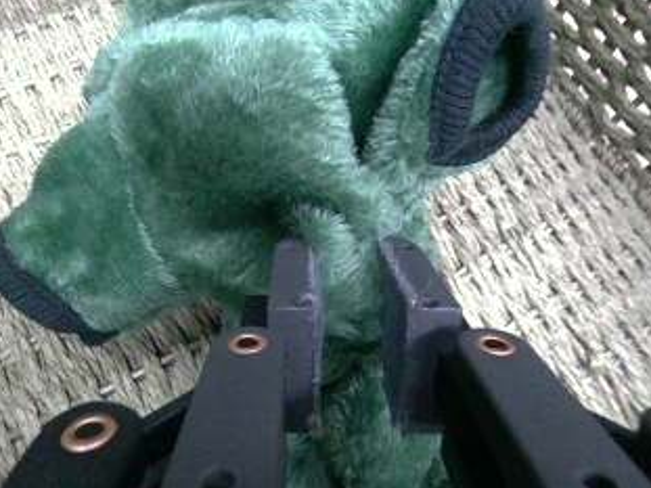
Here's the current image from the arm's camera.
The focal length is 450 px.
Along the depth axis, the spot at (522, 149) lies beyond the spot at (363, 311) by 8.8 centimetres.
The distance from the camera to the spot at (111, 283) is 11.7 centimetres.
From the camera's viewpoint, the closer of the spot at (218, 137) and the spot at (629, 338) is the spot at (218, 137).
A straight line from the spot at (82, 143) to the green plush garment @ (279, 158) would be 4.2 centimetres long.
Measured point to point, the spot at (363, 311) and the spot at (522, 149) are 12.5 centimetres apart.
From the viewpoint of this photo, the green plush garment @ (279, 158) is 8.7 centimetres away.
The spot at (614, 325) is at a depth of 17.0 centimetres.
